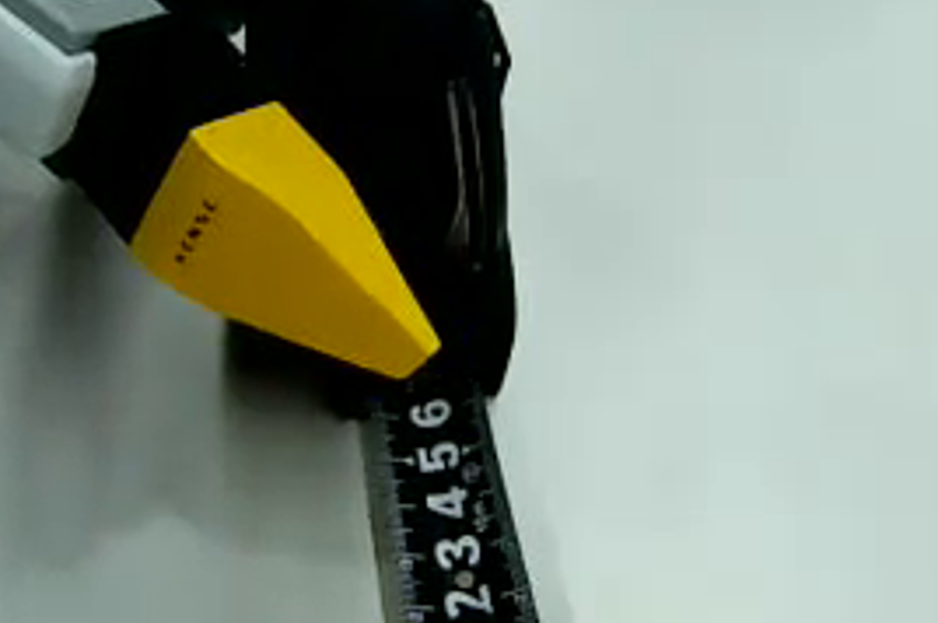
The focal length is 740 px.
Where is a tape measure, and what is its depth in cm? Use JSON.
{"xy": [456, 582], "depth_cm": 11.4}
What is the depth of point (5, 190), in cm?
22.3
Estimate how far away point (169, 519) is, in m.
0.145
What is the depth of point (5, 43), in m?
0.090
